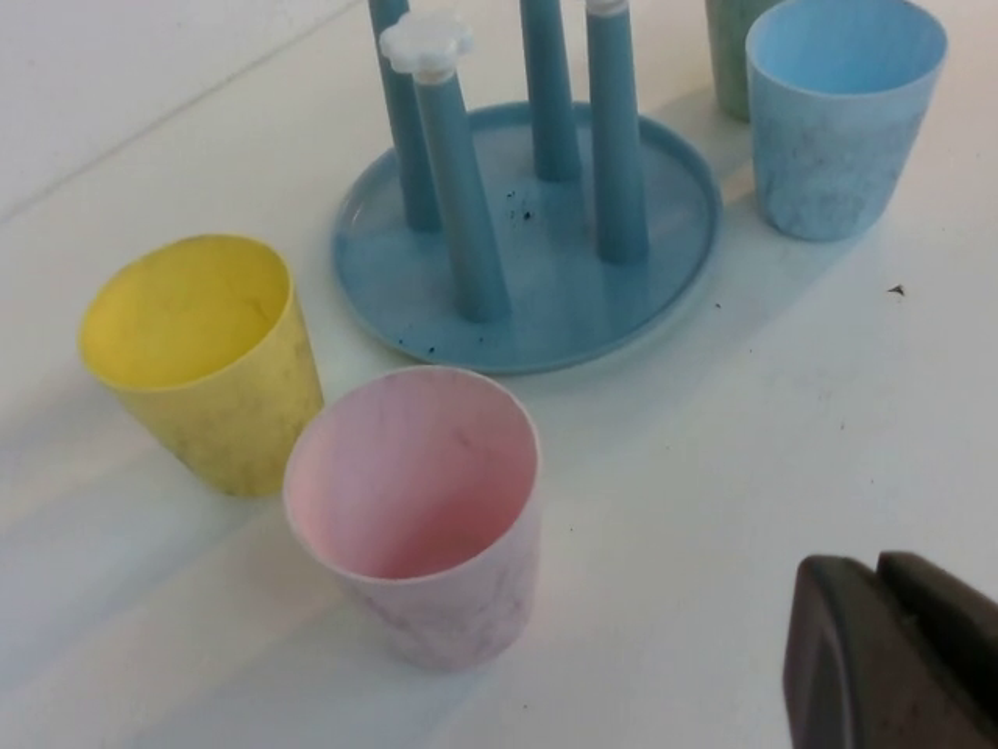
Could a parallel gripper set to 0.06 metres close around the pink cup located at (410, 479)? True or false?
False.
Could you estimate how far the pink cup located at (410, 479) is from the camera? [m]
0.338 metres.
Measure how far the light sky-blue cup located at (844, 70) and the pink cup located at (410, 479) are from each other. [m]
0.273 metres.
